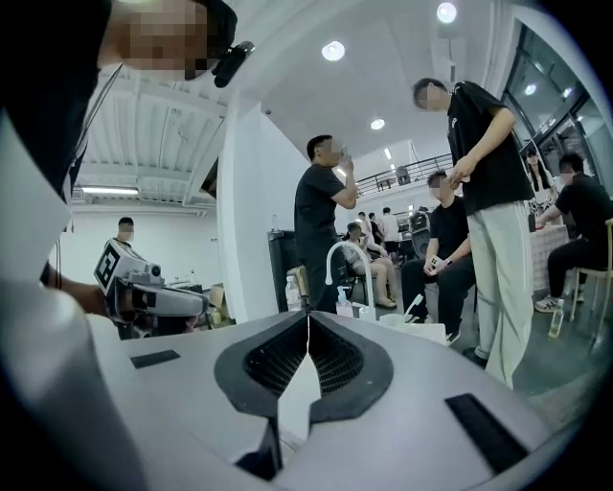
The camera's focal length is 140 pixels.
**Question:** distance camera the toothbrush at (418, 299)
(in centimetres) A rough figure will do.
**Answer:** It's about 36 centimetres away.

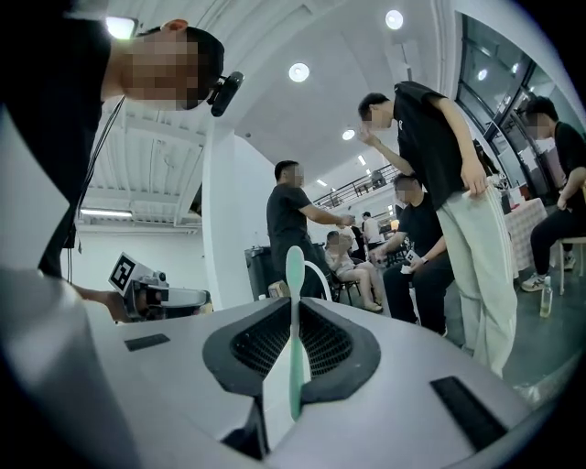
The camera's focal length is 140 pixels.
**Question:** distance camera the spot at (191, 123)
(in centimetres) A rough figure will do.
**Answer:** It's about 119 centimetres away.

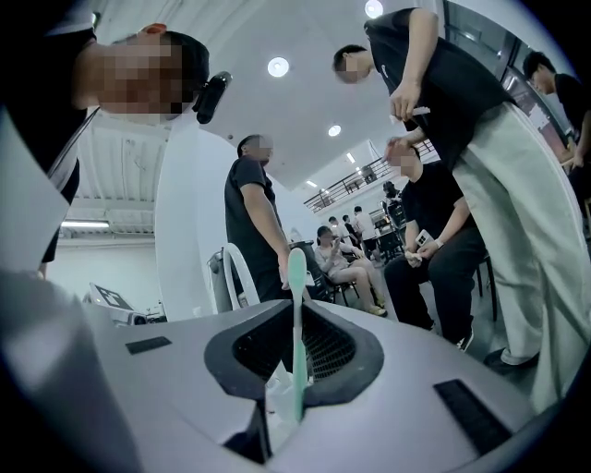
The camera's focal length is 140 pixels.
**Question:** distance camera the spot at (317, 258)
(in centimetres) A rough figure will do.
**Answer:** It's about 177 centimetres away.

